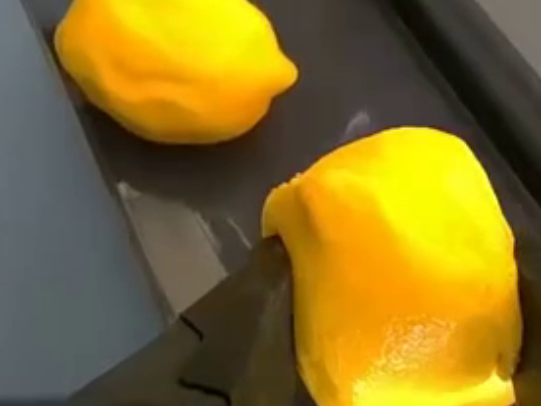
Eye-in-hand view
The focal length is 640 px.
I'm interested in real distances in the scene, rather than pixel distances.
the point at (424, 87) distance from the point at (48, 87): 13.1 cm.
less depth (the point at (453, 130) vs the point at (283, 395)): The point at (283, 395).
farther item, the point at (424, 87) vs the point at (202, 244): The point at (424, 87).
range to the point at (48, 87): 21.8 cm.
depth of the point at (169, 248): 19.3 cm.
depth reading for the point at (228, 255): 19.3 cm.
